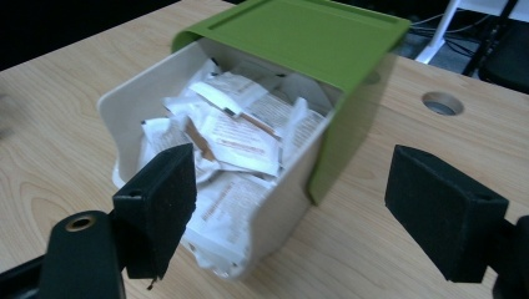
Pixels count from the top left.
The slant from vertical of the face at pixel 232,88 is 85 degrees.
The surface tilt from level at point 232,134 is 22 degrees.
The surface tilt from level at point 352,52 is 1 degree.
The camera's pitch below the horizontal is 48 degrees.
